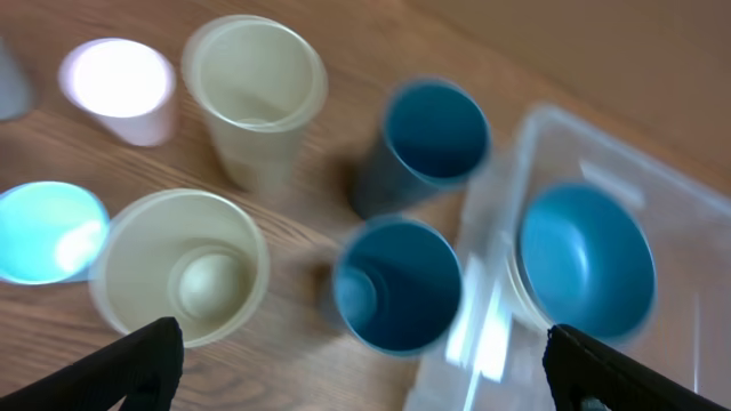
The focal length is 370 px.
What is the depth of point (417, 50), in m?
0.519
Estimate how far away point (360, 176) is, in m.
0.366
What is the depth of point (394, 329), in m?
0.316
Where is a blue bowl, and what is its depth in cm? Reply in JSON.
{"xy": [588, 257], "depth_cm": 45.3}
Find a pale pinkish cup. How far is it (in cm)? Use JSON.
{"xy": [115, 80], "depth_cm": 32.9}
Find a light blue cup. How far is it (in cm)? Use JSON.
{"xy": [40, 230], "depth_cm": 31.0}
